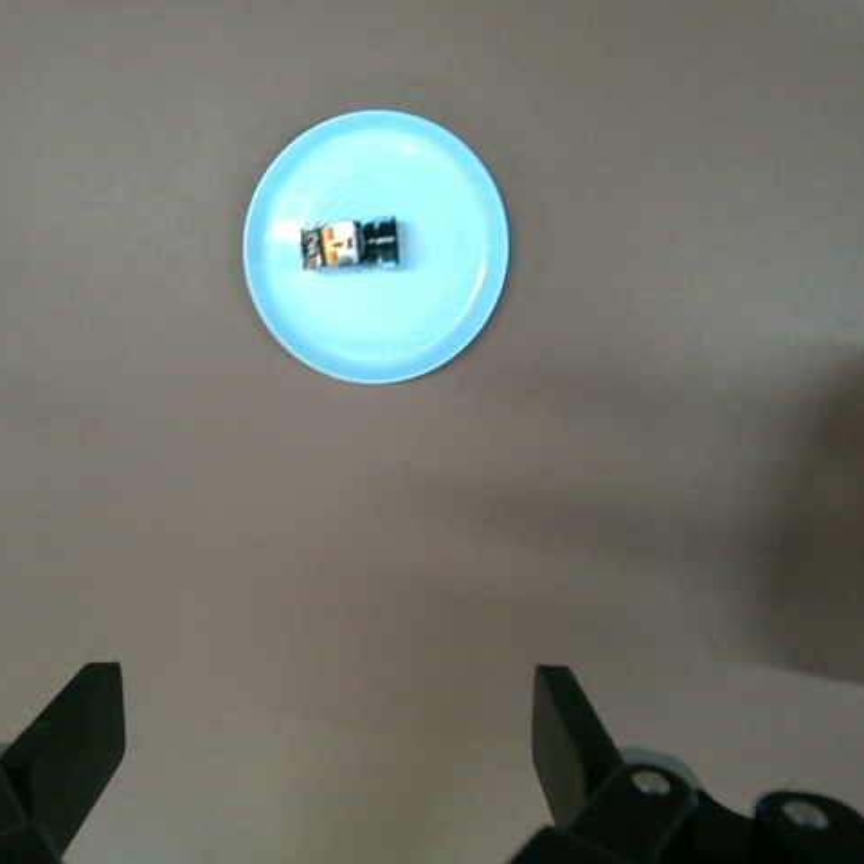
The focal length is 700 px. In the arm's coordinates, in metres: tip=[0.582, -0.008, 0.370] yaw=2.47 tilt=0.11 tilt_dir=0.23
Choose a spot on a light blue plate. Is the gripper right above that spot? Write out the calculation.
Light blue plate: at (373, 324)
Going straight down, the gripper lands at: (392, 436)
Offset right in the picture ≈ -0.012 m
Offset up in the picture ≈ 0.085 m
Picture right, in the arm's axes = (cos(yaw), sin(yaw)) = (cos(2.47), sin(2.47)) = (-0.783, 0.622)
Picture up, in the arm's axes = (-sin(yaw), cos(yaw)) = (-0.622, -0.783)
Move = offset right * picture right + offset up * picture up = -0.012 * (-0.783, 0.622) + 0.085 * (-0.622, -0.783) = (-0.043, -0.074) m
New position = tip + move = (0.582, -0.008) + (-0.043, -0.074) = (0.539, -0.082) m
Distance to move = sqrt((-0.043)^2 + (-0.074)^2) = 0.086 m
Lined up (within 0.02 m)? 0.086 >= 0.02, so no
